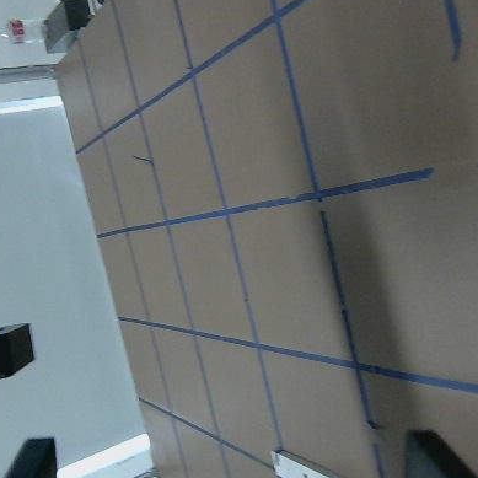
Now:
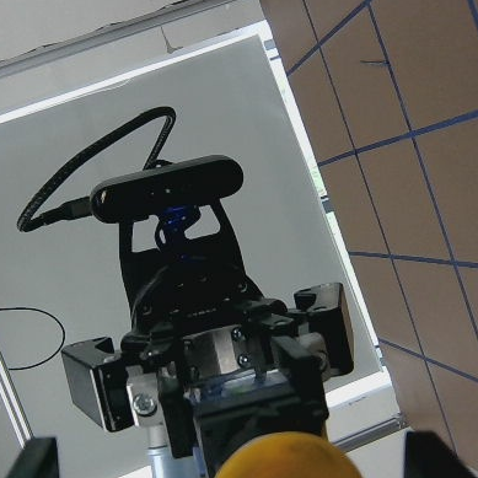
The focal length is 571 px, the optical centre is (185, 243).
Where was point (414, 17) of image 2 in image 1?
[171, 132]
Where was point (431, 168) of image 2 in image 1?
[180, 253]
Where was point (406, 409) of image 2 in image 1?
[157, 463]
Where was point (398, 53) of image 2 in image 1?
[159, 156]
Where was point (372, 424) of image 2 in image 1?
out of view
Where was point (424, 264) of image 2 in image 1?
[173, 332]
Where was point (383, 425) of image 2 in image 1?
out of view
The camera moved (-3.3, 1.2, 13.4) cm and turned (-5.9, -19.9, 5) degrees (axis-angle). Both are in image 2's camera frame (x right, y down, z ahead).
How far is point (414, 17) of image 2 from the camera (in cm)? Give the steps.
Match in image 1: (171, 132)
Lens distortion: small
Without the rotation = (171, 132) rotated by (5.9, 19.9, -5) degrees = (365, 54)
Parallax in x = 365 - 414 = -49 px
Pixels from centre = 365 - 185 = 180 px
Depth = (focal length * move right - pixels from centre * move ahead) / parallax = (571 * (-3.3) - 180 * 13.4) / (-49) = (-1884.3 - 2412) / (-49) = -4296.3 / (-49) = 87.7 cm
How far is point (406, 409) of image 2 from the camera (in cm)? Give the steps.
Match in image 1: (157, 463)
Lens distortion: small
Without the rotation = (157, 463) rotated by (5.9, 19.9, -5) degrees = (376, 399)
Parallax in x = 376 - 406 = -30 px
Pixels from centre = 376 - 185 = 191 px
Depth = (focal length * move right - pixels from centre * move ahead) / parallax = (571 * (-3.3) - 191 * 13.4) / (-30) = (-1884.3 - 2559.4) / (-30) = -4443.7 / (-30) = 148.1 cm
